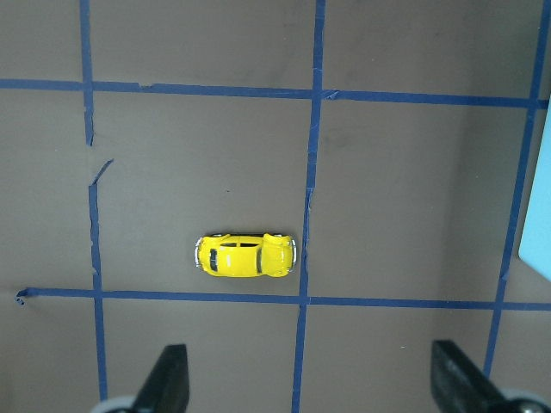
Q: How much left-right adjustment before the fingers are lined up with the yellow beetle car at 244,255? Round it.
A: left: 5 cm
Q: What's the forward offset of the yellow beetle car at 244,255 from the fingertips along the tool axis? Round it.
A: 27 cm
